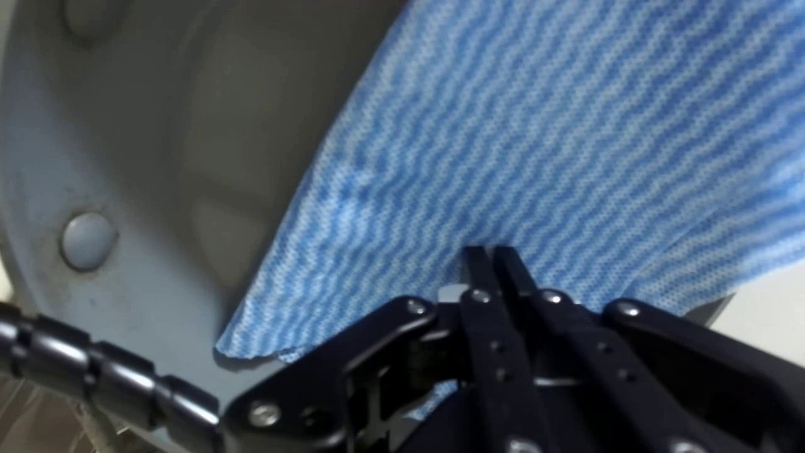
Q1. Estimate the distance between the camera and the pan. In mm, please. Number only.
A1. 128

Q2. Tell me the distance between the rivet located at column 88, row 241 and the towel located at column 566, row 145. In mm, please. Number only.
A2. 136

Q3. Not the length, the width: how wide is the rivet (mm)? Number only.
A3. 15

